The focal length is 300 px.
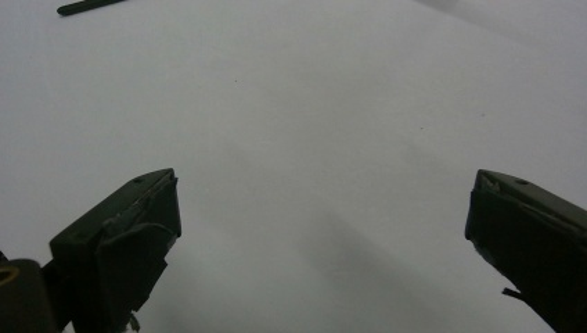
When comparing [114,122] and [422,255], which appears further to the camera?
[114,122]

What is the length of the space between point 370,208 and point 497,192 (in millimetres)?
79

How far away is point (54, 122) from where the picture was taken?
18.4 centimetres

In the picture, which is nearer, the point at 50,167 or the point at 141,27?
the point at 50,167

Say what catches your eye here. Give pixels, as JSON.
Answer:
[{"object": "pen", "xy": [89, 6]}]

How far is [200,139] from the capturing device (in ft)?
0.574

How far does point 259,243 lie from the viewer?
0.149 meters

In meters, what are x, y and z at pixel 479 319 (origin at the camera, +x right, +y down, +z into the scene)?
(0.082, 0.068, 0.132)

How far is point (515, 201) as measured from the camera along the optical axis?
7.1 centimetres

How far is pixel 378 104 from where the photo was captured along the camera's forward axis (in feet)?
0.590

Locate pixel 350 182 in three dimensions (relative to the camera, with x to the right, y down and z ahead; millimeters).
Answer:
(31, 9, 160)

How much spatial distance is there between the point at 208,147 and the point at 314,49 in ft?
0.314

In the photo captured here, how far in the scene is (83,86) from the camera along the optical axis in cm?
19.5

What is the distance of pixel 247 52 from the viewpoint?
0.659ft

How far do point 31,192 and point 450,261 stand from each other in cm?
22.3

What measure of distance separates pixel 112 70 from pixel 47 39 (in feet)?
0.206

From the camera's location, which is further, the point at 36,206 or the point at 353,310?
the point at 36,206

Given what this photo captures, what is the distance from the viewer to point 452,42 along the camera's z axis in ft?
0.647
